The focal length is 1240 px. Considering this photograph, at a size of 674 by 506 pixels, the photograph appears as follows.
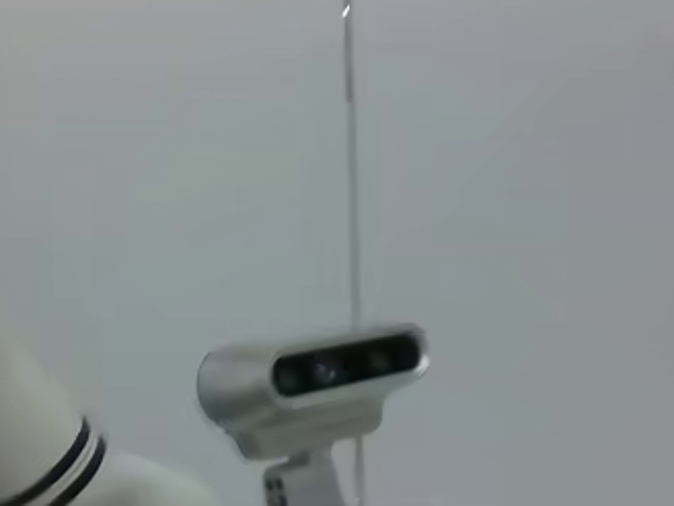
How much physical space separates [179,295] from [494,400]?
236 millimetres

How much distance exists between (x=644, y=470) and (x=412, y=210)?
25.2 cm

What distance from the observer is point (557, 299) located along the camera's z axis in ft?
2.937

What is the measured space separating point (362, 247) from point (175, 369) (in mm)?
155

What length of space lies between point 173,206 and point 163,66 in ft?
0.315

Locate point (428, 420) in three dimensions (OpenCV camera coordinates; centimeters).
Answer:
(6.5, 11.9, 88.0)

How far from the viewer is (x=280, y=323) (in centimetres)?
86.6

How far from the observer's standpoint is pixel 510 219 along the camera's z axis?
2.924 feet

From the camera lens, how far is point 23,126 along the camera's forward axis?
84.3cm

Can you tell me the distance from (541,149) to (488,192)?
0.164ft

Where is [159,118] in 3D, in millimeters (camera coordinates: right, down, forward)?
(-122, -93, 855)

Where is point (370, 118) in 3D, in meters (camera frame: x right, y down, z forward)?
(0.024, -0.095, 0.877)

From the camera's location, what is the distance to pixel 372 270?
87.6cm

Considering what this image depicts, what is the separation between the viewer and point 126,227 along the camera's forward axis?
33.53 inches

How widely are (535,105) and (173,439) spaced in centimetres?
34.8

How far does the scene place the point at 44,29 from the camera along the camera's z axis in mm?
845

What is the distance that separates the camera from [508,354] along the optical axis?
2.918 feet

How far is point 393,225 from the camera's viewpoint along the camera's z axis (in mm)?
879
